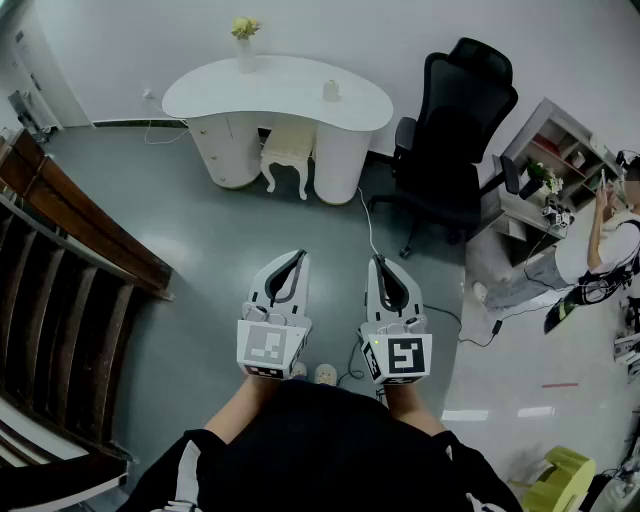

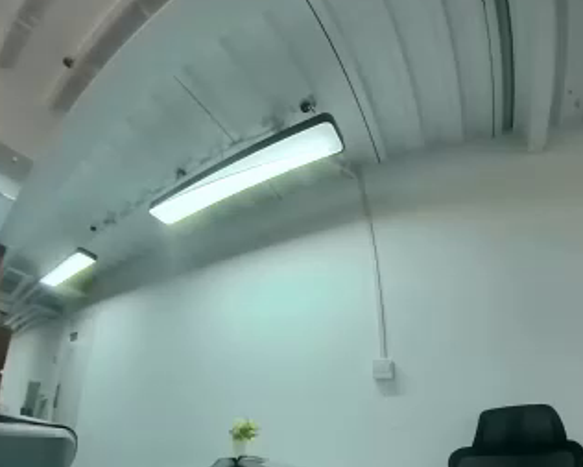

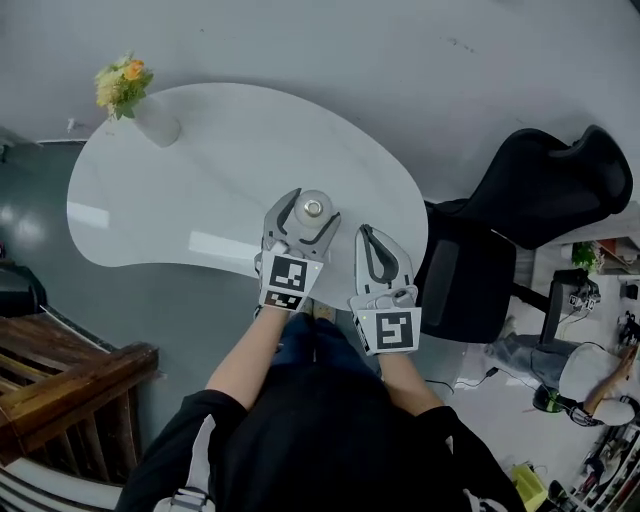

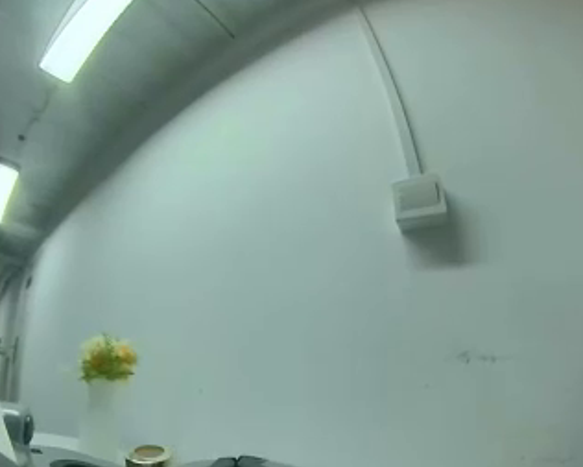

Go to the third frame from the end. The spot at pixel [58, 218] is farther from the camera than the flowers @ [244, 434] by 4 feet.
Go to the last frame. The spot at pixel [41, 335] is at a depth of 5 feet.
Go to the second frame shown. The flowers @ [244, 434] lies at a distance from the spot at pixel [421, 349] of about 3 feet.
